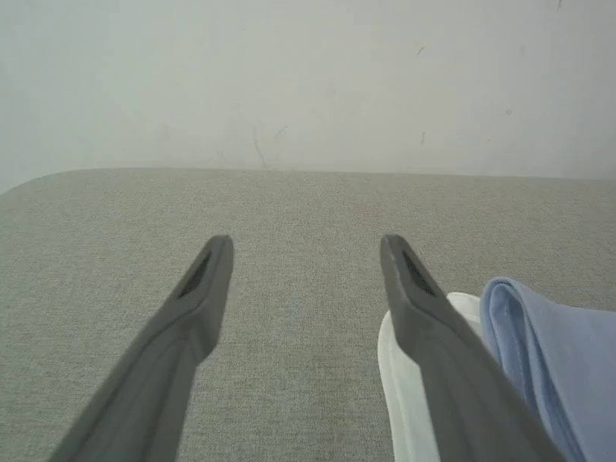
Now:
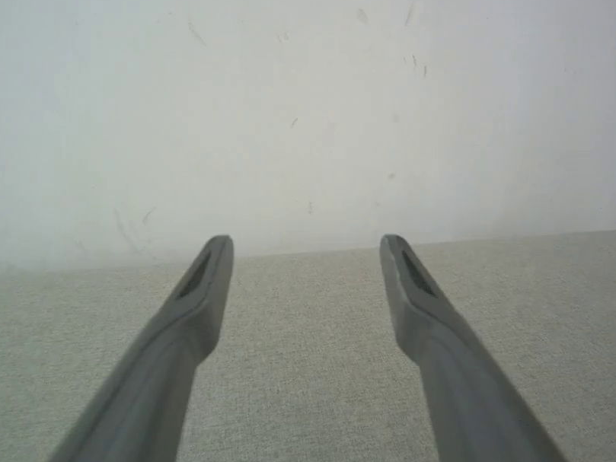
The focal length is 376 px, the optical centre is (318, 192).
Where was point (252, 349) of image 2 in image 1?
[392, 229]
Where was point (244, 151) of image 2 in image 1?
[369, 77]
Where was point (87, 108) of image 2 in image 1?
[242, 31]
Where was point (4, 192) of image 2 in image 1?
[169, 103]
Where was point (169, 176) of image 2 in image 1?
[301, 97]
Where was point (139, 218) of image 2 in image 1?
[272, 134]
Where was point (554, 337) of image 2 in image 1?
out of view
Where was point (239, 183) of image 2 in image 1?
[361, 108]
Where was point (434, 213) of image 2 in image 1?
[545, 155]
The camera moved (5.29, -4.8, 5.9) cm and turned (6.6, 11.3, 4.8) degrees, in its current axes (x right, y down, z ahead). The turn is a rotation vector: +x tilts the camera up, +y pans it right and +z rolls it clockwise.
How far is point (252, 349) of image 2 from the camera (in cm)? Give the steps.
Match in image 1: (392, 229)
Lens distortion: small
Corrected for the turn = (392, 229) rotated by (-6.6, -11.3, -4.8) degrees = (322, 269)
Disparity in y = 269 − 349 = -80 px
Pixels from centre = 269 − 192 = 77 px
Depth = (focal length × move down − pixels from centre × move ahead) / disparity = (376 × (-4.8) − 77 × 5.9) / (-80) = (-1804.8 − 454.3) / (-80) = -2259.1 / (-80) = 28.2 cm
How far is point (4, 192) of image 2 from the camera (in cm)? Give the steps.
Match in image 1: (169, 103)
Lens distortion: too large to triangulate
Estimated depth ≈ 45.8 cm
